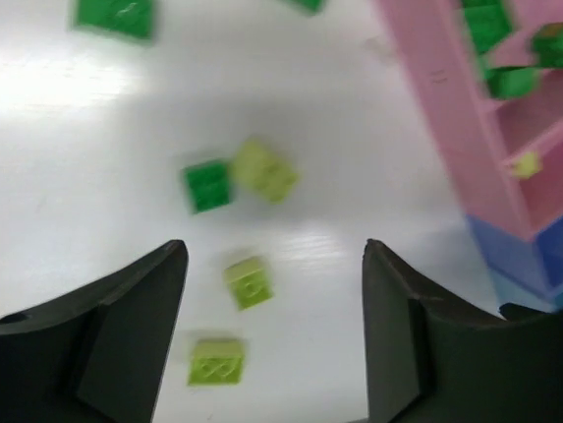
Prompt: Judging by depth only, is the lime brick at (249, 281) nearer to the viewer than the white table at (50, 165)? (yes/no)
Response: no

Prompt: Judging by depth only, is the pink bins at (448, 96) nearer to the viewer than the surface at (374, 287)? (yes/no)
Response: no

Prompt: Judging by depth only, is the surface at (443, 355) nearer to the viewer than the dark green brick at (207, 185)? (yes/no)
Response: yes

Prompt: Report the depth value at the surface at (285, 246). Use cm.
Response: Measured from the camera, the surface at (285, 246) is 33.3 cm away.

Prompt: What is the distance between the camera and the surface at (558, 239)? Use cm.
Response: The surface at (558, 239) lies at roughly 38.5 cm from the camera.

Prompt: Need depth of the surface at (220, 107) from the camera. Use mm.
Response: From where the picture was taken, the surface at (220, 107) is about 280 mm away.

